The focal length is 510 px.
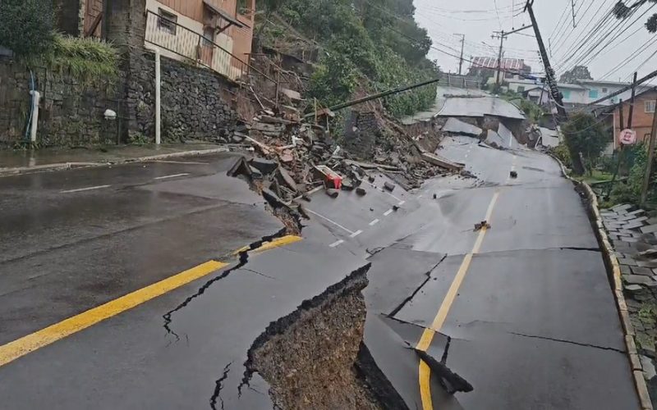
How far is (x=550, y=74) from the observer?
132ft

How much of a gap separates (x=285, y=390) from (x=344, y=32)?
41.3 metres

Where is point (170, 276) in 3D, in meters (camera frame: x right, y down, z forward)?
(-1.39, 0.63, 4.52)

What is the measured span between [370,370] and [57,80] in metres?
12.9

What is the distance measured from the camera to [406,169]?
2859cm

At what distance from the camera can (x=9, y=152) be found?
12.6 m

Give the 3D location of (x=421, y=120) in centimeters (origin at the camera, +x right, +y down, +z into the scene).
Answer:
(828, -755, 4550)

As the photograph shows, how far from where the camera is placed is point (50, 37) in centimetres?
1369

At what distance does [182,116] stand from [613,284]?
50.3 ft

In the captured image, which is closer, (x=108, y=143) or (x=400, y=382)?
(x=400, y=382)

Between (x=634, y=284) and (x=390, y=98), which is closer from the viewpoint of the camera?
(x=634, y=284)

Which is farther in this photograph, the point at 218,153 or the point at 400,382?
the point at 218,153

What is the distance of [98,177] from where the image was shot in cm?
1059

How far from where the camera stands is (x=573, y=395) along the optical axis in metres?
7.54

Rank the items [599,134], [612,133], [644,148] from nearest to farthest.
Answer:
[644,148] < [599,134] < [612,133]

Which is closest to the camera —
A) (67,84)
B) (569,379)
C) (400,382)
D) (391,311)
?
(400,382)

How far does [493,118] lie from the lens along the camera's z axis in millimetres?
54469

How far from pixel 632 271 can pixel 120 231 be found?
11.2 m

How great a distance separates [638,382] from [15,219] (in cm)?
914

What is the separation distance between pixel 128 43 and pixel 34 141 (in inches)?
211

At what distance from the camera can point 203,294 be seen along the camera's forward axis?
411 centimetres

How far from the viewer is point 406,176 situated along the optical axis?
89.0ft

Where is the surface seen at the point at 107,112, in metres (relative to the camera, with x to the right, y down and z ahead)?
(-6.77, -2.83, 15.68)
